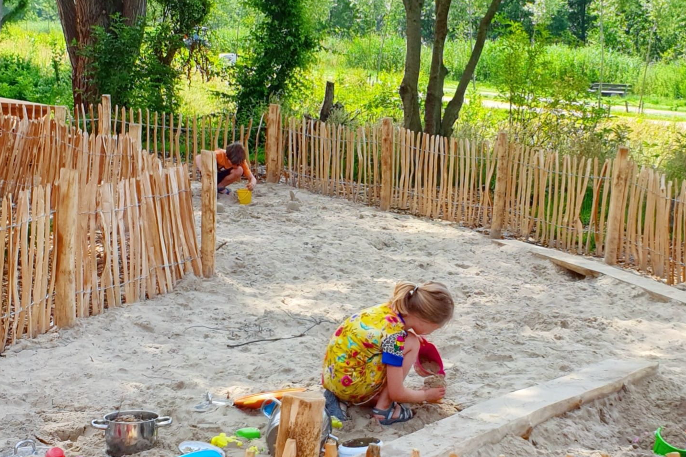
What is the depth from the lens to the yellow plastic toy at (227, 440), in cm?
369.5
